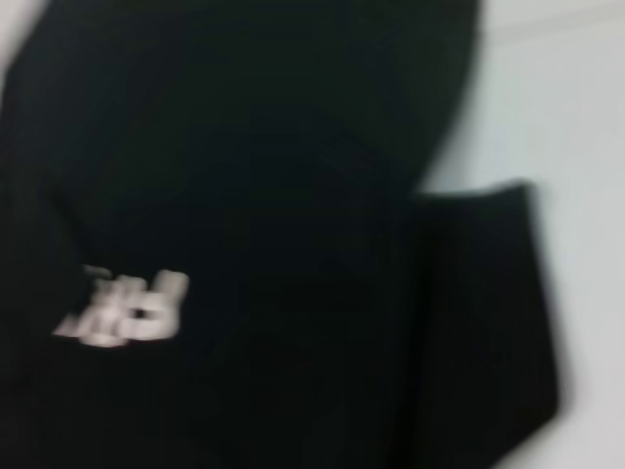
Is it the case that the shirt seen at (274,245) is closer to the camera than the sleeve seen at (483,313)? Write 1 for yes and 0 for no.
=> 0
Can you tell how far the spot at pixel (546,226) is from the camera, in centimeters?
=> around 29.8 centimeters
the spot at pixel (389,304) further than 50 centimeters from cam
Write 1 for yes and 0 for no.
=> 0
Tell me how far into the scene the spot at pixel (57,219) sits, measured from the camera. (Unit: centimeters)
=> around 50.0 centimeters
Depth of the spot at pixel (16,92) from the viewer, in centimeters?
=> around 64.6 centimeters
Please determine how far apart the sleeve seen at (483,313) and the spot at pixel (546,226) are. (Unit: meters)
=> around 0.054 meters
